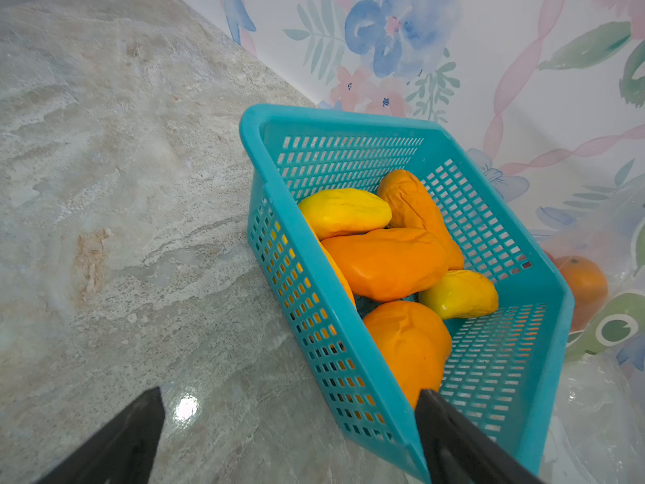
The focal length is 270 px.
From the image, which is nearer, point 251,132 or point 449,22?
point 251,132

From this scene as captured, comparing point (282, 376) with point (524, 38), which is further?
point (524, 38)

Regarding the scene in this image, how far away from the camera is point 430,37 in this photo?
1.387 ft

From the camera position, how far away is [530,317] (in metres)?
0.323

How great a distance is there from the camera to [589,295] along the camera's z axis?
370 millimetres

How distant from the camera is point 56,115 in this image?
0.672 ft

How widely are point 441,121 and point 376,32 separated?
175mm

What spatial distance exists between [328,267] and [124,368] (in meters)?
0.141

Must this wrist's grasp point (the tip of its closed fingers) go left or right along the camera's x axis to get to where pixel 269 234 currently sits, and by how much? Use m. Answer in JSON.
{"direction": "left", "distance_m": 0.031}

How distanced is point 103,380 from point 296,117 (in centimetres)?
20.5

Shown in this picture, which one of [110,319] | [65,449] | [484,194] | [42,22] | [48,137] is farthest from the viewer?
[484,194]

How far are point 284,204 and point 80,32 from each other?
32.0 cm

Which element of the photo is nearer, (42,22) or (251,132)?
(251,132)

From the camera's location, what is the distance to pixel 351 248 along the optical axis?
262 mm

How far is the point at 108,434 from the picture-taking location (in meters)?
0.064

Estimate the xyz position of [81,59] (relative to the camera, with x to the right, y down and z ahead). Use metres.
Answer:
(-0.240, -0.171, 0.245)

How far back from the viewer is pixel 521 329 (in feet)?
0.998

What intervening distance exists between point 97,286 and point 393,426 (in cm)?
19.5

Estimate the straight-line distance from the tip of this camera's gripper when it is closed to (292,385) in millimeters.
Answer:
130

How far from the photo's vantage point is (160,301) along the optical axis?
18.4 cm

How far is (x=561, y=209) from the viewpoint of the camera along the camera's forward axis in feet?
1.897

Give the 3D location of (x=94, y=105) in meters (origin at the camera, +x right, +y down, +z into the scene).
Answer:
(-0.212, -0.118, 0.229)

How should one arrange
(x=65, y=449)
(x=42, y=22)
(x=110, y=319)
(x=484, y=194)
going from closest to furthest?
(x=65, y=449)
(x=110, y=319)
(x=42, y=22)
(x=484, y=194)

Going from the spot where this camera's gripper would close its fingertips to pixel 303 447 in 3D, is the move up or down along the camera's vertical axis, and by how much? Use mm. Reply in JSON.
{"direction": "down", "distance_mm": 88}

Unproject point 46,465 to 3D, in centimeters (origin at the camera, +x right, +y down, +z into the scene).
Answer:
(-13.9, 10.6, 11.8)

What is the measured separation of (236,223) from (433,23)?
395mm

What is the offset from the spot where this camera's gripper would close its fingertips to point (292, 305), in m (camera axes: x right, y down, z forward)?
(-0.013, -0.005, 0.117)
